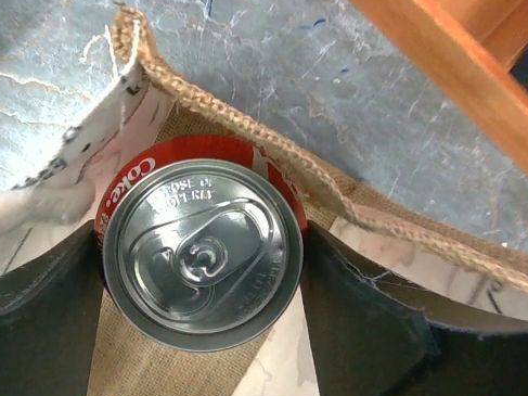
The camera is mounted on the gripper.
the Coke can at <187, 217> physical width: 5.9 cm
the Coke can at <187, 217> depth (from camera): 11.5 cm
